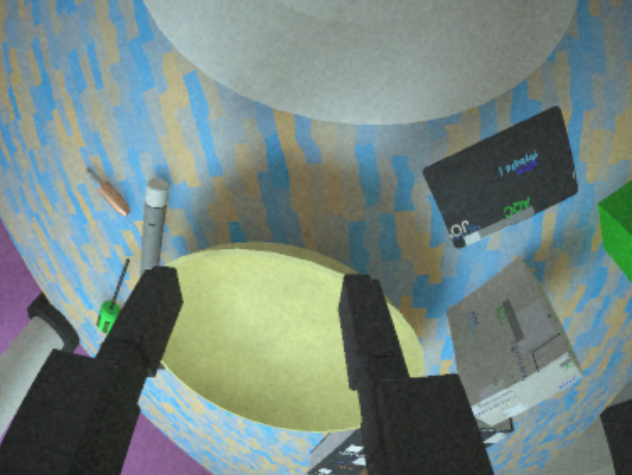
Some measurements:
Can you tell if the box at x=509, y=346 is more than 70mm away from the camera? Yes.
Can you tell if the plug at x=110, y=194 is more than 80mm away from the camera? Yes.
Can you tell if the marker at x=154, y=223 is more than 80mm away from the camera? Yes.
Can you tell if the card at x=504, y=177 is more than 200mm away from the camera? No.
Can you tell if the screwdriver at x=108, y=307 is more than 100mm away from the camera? Yes.
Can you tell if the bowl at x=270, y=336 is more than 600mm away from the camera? No.
